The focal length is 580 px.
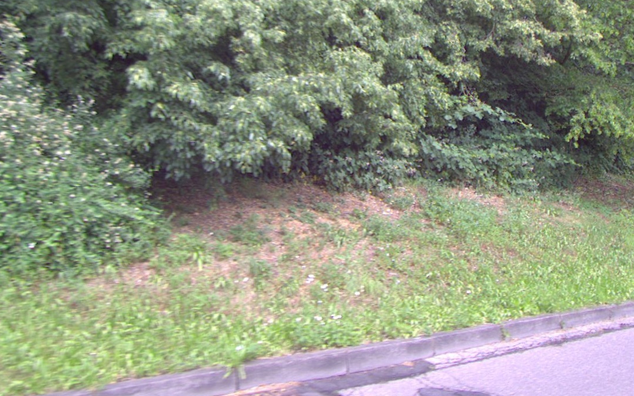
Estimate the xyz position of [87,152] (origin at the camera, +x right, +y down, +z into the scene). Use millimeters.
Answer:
(-2496, -479, 6146)

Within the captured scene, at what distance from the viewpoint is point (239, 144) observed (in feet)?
19.1

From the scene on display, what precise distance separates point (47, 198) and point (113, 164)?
0.85 meters

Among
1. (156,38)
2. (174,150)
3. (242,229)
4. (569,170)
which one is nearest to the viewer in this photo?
(156,38)

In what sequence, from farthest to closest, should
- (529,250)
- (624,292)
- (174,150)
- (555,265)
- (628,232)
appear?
(628,232), (529,250), (555,265), (624,292), (174,150)

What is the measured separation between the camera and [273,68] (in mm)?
6681

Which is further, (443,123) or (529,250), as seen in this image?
(443,123)

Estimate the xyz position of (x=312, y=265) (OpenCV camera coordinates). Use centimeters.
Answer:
(-6, 72, 646)

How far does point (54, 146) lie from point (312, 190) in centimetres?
422

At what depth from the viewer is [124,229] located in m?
5.93

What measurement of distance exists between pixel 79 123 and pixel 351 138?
142 inches

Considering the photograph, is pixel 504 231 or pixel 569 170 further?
pixel 569 170

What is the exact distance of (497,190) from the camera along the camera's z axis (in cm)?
1139

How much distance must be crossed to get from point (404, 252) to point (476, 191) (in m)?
4.25

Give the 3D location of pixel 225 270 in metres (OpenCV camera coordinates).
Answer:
(-0.95, 0.71, 5.89)

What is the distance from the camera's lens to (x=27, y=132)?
541cm

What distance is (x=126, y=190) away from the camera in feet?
20.1

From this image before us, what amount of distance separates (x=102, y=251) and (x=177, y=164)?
3.72 feet

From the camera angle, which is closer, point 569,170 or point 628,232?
point 628,232

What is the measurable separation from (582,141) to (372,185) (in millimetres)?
10725

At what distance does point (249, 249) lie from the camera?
21.2 feet

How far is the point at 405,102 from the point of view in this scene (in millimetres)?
9421

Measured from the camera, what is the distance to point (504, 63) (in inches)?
511
